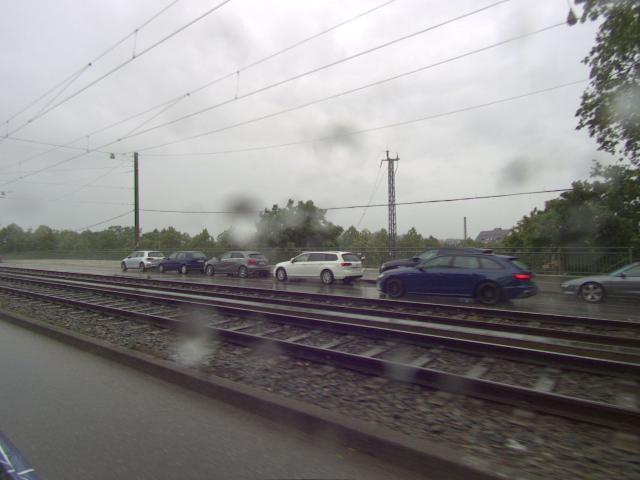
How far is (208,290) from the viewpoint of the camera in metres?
13.3

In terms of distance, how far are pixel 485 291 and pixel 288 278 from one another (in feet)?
33.4

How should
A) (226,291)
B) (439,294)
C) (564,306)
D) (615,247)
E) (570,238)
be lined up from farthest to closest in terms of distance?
1. (570,238)
2. (615,247)
3. (226,291)
4. (439,294)
5. (564,306)

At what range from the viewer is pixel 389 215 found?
41.8 meters

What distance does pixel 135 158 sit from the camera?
42.2 metres

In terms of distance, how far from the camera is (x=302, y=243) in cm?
3802

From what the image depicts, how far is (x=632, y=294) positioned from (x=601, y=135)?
8.53 metres

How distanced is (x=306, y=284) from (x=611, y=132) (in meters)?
13.8

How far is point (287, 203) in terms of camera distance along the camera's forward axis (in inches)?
1465

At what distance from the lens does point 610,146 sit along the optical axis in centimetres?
1591

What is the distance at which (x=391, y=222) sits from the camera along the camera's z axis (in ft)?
136

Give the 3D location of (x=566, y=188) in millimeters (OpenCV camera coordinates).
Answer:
(10040, -2044, 16566)

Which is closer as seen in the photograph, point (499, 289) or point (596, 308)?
point (499, 289)

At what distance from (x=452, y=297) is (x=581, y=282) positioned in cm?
407

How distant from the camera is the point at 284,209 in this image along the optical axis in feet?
114

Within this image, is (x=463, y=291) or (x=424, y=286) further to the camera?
(x=424, y=286)

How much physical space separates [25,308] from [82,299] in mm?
2016

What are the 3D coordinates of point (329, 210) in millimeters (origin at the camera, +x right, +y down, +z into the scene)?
(864, -2753, 38398)

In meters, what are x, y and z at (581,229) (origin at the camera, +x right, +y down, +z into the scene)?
(12.31, -0.48, 19.17)

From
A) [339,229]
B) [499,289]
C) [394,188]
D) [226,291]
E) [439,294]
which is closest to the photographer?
[499,289]

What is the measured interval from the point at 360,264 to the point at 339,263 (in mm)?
1175

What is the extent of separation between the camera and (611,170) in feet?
72.0

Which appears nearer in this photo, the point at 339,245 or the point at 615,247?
the point at 615,247
